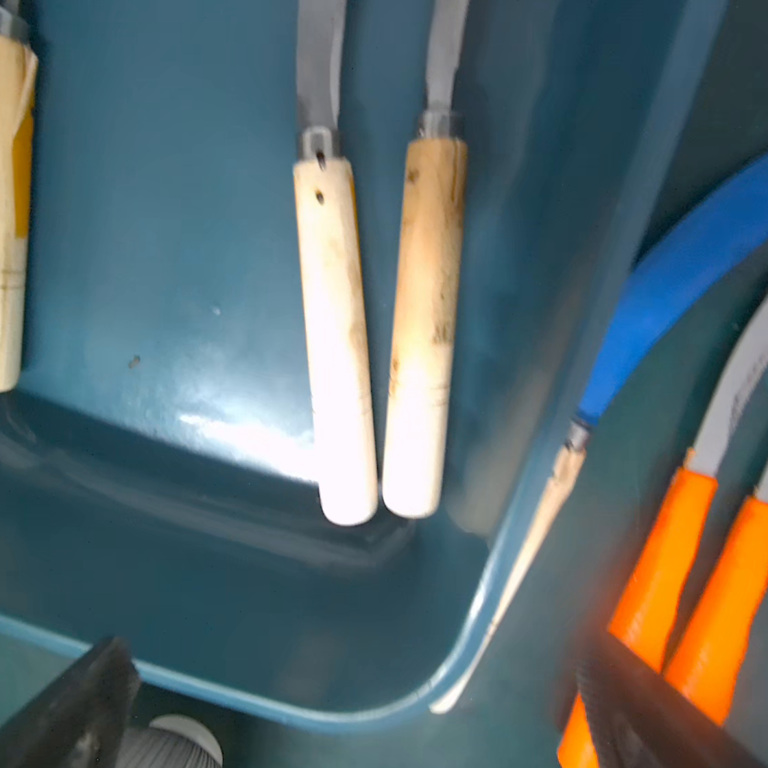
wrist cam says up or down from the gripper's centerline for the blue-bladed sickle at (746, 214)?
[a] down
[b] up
b
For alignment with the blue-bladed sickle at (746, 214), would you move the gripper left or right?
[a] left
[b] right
b
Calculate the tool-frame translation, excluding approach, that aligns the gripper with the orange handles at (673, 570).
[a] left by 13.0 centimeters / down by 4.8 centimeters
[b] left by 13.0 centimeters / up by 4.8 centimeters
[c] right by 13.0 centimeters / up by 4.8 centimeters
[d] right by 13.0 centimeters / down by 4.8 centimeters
d
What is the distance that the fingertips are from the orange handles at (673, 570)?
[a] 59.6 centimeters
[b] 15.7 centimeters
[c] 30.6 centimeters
b
